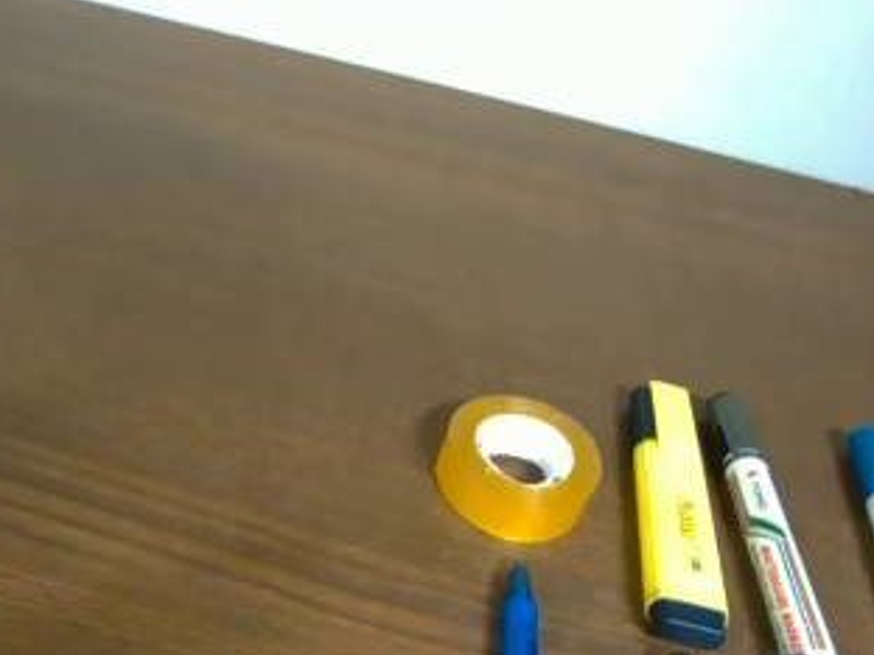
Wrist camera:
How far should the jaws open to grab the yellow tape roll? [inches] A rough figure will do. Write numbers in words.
Two inches
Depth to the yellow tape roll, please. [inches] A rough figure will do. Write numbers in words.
Thirteen inches
